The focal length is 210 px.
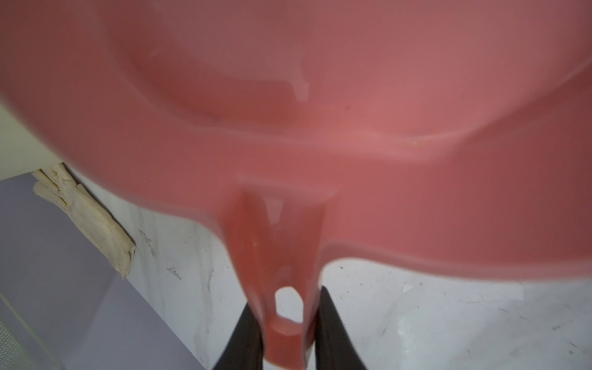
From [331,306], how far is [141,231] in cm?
31.1

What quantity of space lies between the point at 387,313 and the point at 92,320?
51.3 cm

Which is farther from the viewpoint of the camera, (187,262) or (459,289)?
(187,262)

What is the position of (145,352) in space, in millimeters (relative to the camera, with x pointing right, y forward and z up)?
(-276, 398, -305)

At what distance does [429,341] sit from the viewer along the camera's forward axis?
0.499 feet

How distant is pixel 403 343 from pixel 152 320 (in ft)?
1.53

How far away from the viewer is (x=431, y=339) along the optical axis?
150 millimetres

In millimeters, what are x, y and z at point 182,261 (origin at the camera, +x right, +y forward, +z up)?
(-142, 275, -97)

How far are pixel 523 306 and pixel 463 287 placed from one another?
0.03 m

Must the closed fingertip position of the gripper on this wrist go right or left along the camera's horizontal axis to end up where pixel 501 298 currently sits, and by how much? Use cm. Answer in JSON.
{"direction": "right", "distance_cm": 12.3}

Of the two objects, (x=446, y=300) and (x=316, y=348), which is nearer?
(x=316, y=348)

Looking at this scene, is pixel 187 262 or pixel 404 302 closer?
pixel 404 302

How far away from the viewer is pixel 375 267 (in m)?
0.15

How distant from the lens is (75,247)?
1.345 ft

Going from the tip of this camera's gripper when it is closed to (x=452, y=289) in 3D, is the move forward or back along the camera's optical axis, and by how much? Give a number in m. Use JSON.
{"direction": "forward", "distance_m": 0.037}

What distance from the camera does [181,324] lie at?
363 mm

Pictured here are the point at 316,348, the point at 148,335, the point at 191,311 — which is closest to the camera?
the point at 316,348

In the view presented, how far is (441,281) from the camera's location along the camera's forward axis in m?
0.13

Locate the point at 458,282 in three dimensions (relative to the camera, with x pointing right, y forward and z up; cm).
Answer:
(10.4, 12.8, -5.7)

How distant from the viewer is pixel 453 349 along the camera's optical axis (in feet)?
0.48

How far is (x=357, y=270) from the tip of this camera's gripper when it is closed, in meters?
0.08

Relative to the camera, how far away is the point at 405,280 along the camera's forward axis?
0.14 metres

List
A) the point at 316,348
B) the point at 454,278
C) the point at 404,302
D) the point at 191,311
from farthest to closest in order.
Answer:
the point at 191,311, the point at 404,302, the point at 454,278, the point at 316,348

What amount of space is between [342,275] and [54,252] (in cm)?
53.7

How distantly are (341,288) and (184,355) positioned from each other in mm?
428

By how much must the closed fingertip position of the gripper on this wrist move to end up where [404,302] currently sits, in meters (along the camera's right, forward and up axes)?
(0.083, 0.056, -0.030)

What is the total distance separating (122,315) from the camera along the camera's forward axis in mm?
405
